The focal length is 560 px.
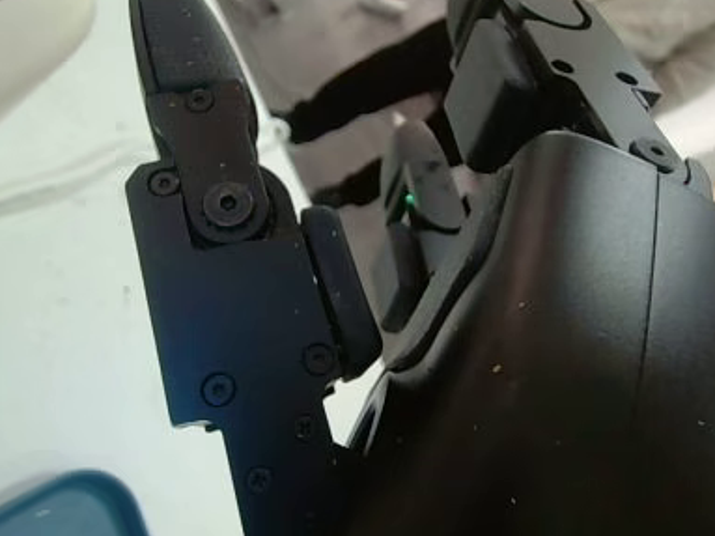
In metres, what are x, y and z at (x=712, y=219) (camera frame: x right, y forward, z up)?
(0.046, 0.072, 0.006)

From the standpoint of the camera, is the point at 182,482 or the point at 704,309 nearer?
the point at 704,309

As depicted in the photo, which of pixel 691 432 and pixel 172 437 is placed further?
pixel 172 437

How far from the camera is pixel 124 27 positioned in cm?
39.6

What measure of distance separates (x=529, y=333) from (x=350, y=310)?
0.097 ft

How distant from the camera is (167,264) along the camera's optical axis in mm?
75

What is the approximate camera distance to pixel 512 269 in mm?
64

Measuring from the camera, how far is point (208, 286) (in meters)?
0.07

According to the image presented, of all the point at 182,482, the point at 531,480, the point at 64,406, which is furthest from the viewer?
the point at 182,482

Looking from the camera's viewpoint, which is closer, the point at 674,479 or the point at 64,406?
the point at 674,479

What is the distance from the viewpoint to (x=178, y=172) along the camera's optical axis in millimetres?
78

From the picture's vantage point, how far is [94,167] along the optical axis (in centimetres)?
33.8

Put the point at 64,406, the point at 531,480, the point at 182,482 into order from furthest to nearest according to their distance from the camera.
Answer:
1. the point at 182,482
2. the point at 64,406
3. the point at 531,480

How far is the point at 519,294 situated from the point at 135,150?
1.170ft

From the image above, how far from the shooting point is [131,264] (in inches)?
13.38

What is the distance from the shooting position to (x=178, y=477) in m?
0.32

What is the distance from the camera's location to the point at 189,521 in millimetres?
320

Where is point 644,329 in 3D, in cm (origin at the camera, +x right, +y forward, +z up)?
(3.2, 6.2, -0.7)

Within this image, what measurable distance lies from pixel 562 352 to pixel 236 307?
0.134 ft

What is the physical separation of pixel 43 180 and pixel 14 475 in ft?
0.50

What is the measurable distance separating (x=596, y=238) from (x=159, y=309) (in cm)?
5.5

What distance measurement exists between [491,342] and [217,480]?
32.5 cm

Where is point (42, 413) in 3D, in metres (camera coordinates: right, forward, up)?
(-0.150, 0.269, -0.069)
